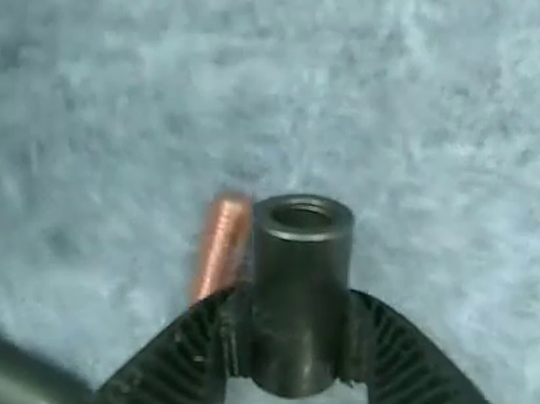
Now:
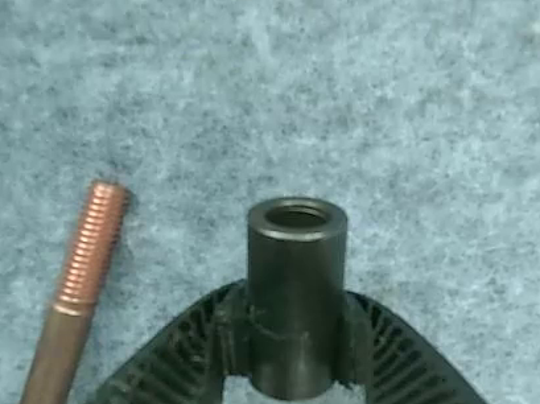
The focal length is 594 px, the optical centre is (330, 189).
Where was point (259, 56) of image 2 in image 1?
[408, 52]
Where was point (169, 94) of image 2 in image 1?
[299, 97]
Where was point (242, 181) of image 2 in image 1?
[382, 190]
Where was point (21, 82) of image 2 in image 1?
[118, 82]
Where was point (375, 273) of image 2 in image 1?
[523, 284]
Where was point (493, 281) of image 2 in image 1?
out of view
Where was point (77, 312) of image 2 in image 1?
hidden
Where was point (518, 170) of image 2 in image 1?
out of view
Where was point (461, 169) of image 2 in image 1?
out of view
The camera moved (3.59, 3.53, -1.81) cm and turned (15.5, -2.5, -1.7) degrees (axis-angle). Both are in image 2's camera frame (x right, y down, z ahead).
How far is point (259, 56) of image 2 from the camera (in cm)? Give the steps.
Same point in image 1: (408, 52)
Lens distortion: small
Without the rotation = (408, 52) rotated by (-15.5, 2.5, 1.7) degrees = (434, 217)
Shift in x = 434 - 259 = 175 px
Pixels from centre = 434 - 330 = 104 px
Depth = (focal length * move right - pixels from centre * move ahead) / shift = (594 * 3.59 - 104 * (-1.81)) / 175 = (2132.46 - (-188.24)) / 175 = 2320.7 / 175 = 13.3 cm
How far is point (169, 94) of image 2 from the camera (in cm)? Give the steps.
Same point in image 1: (299, 97)
Lens distortion: small
Without the rotation = (299, 97) rotated by (-15.5, 2.5, 1.7) degrees = (326, 258)
Shift in y = 258 - 94 = 164 px
Pixels from centre = 258 - 189 = 69 px
Depth = (focal length * move down - pixels from centre * move ahead) / shift = (594 * 3.53 - 69 * (-1.81)) / 164 = (2096.82 - (-124.89)) / 164 = 2221.71 / 164 = 13.5 cm
